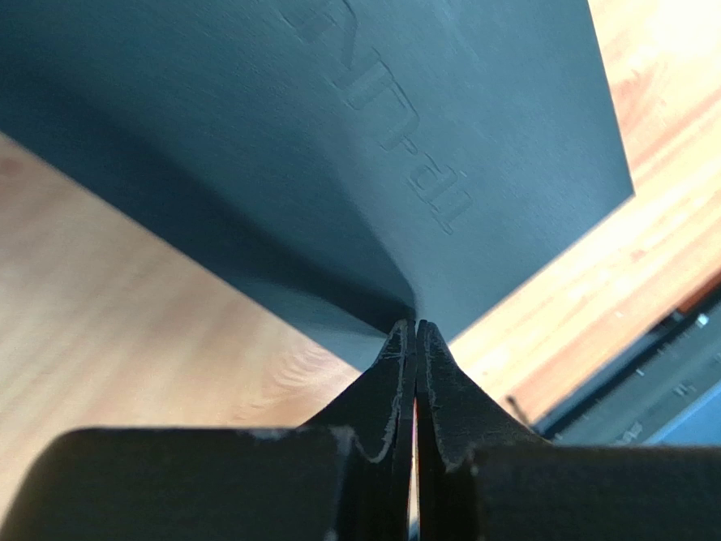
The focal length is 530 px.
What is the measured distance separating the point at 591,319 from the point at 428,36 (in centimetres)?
19.0

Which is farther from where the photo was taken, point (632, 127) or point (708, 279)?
point (708, 279)

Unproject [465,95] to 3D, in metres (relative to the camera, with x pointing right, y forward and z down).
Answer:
(0.023, 0.111, -0.038)

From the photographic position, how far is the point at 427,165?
0.119 meters

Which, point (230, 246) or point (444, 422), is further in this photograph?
point (230, 246)

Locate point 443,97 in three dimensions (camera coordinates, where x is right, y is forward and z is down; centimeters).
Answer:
(1.8, 10.9, -3.6)

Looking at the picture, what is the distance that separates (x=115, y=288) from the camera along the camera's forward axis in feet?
0.458

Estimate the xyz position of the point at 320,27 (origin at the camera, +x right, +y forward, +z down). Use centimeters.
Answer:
(-0.7, 9.2, -4.2)

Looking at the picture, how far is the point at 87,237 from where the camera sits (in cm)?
12.8

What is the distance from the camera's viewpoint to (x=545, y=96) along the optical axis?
0.388ft

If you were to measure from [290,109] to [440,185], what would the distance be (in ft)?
0.134

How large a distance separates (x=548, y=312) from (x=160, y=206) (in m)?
0.176

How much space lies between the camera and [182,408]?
176 mm

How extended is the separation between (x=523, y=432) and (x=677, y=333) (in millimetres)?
278

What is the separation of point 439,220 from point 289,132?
46mm

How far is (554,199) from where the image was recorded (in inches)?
5.57

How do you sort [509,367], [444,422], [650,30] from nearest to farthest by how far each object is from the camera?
[444,422], [650,30], [509,367]

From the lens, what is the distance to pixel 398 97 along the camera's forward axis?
10.6 cm

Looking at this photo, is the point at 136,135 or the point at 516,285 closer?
the point at 136,135

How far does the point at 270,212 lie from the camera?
11.2 centimetres

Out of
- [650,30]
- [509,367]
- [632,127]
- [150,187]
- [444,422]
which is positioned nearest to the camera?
[444,422]

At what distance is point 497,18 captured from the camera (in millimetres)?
102

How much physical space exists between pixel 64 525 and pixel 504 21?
0.350ft
